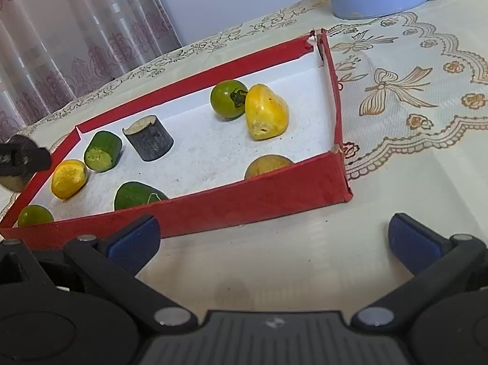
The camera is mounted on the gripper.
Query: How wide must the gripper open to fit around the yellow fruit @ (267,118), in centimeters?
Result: 3.1 centimeters.
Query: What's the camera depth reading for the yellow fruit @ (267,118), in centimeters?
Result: 25.0 centimeters.
